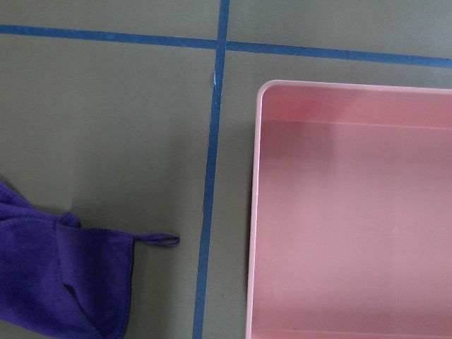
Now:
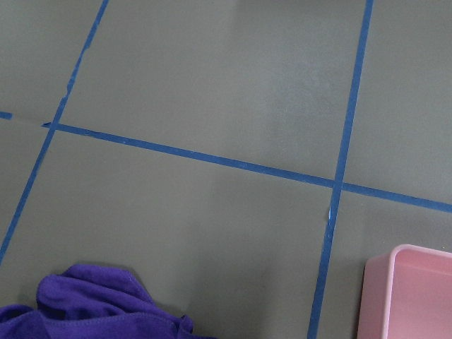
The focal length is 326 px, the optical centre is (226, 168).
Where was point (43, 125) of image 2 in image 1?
out of view
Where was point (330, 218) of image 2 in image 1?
[215, 83]
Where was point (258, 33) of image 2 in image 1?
out of view
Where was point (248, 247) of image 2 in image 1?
[129, 129]
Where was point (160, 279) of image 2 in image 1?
[35, 180]
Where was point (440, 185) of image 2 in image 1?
[329, 30]
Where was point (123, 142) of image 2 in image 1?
out of view
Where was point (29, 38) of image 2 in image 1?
out of view
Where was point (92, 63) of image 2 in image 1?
out of view
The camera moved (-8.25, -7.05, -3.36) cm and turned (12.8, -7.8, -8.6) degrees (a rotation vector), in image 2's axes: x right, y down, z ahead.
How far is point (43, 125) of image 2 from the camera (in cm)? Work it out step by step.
Same point in image 1: out of view, so can't triangulate
Depth by eye ≈ 47.9 cm
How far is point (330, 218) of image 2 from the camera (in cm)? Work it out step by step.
Same point in image 1: (215, 83)
Lens distortion: small
Corrected for the turn = (215, 83) rotated by (-12.8, 7.8, 8.6) degrees = (266, 160)
Parallax in x = 266 - 330 = -64 px
Pixels from centre = 266 - 226 = 40 px
Depth = (focal length * move right - pixels from centre * move ahead) / parallax = (326 * (-8.25) - 40 * (-3.36)) / (-64) = (-2689.5 - (-134.4)) / (-64) = -2555.1 / (-64) = 39.9 cm
